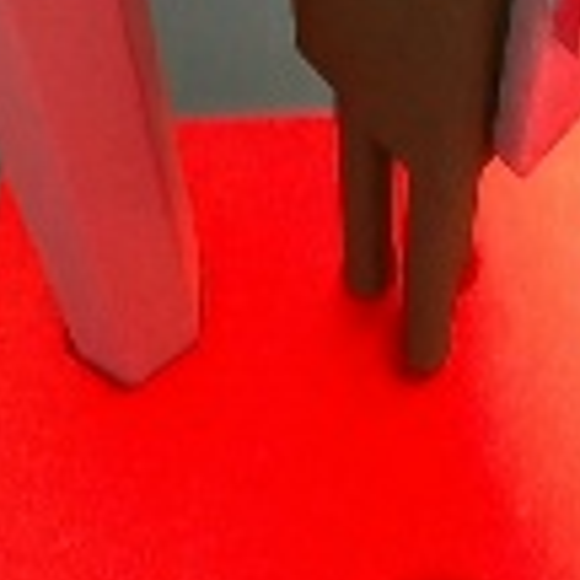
> Is the surface at (324, 93) at less than 40 centimeters from the camera?
A: Yes B: No
A
> Which one is less deep in the scene, the surface at (357, 480) or the surface at (486, 126)?
A: the surface at (357, 480) B: the surface at (486, 126)
B
> Calculate the distance from the surface at (486, 126) to the surface at (335, 8).
A: 6.1 centimeters B: 2.8 centimeters
B
> If I drew a straight line from the surface at (185, 271) to the surface at (324, 93), how long would it be?
A: 6.8 centimeters B: 23.2 centimeters C: 12.6 centimeters
C
> Quick one: depth of the surface at (185, 271)?
A: 34.2 centimeters B: 19.0 centimeters
B
> For the log: distance between the surface at (357, 480) and the surface at (163, 389)?
A: 4.8 centimeters B: 9.5 centimeters C: 18.6 centimeters
A
